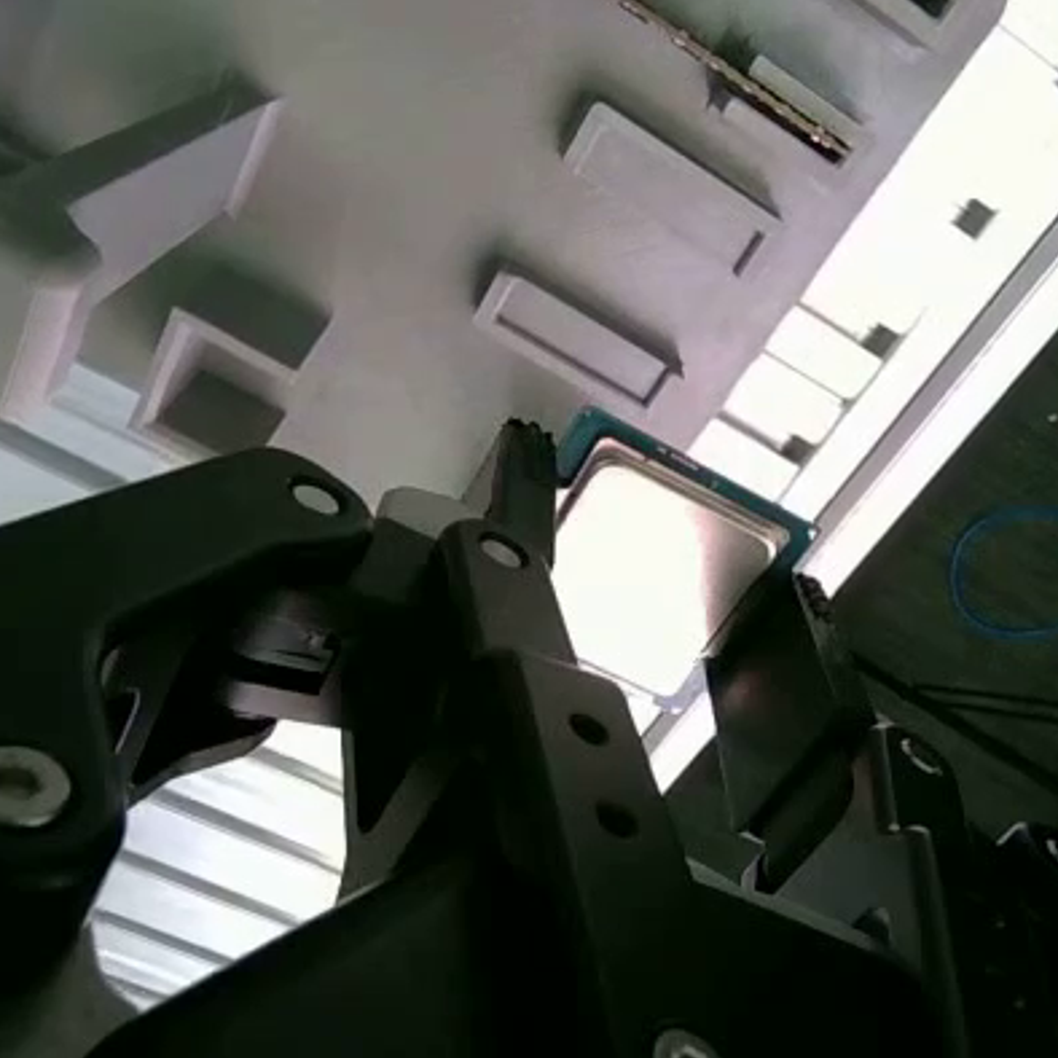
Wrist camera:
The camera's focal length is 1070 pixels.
Question: What is the maximum extent of the grey fixture block at [621, 157]?
A: 3 cm B: 5 cm
Answer: B: 5 cm

Question: Measured side to side, is the grey fixture block at [621, 157] larger than 4 cm?
A: No B: Yes
Answer: A: No

Question: From the camera, how far is the grey fixture block at [621, 157]?
A: 26 cm B: 98 cm C: 63 cm D: 41 cm
Answer: A: 26 cm

